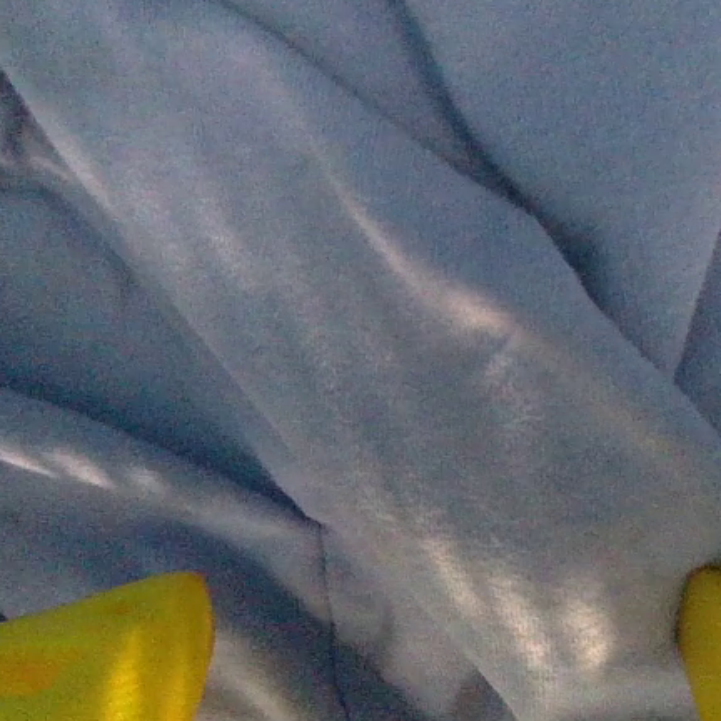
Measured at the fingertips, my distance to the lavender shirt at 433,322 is 41 mm.
